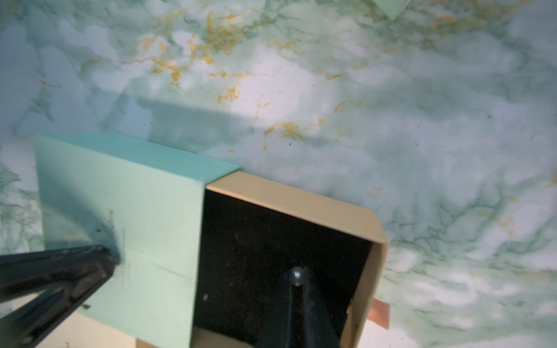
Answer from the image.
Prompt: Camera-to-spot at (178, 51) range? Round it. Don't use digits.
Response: eleven centimetres

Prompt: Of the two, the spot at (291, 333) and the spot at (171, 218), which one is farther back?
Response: the spot at (171, 218)

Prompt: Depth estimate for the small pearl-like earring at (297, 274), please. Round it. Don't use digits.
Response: nine centimetres

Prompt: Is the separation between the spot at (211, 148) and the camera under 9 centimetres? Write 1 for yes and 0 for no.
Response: 0

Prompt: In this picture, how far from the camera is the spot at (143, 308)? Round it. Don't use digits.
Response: ten centimetres

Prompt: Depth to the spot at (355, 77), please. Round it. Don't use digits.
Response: ten centimetres

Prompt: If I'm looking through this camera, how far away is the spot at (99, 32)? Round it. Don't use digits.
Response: twelve centimetres

